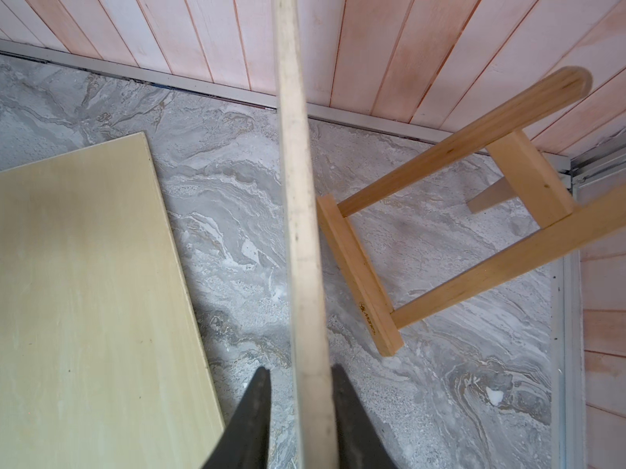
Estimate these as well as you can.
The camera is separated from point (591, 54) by 304 millimeters.
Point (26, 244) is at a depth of 322 millimeters.
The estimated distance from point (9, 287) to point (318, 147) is 440 millimeters.
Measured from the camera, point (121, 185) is 367 millimeters away.
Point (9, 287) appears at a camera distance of 307 millimeters.
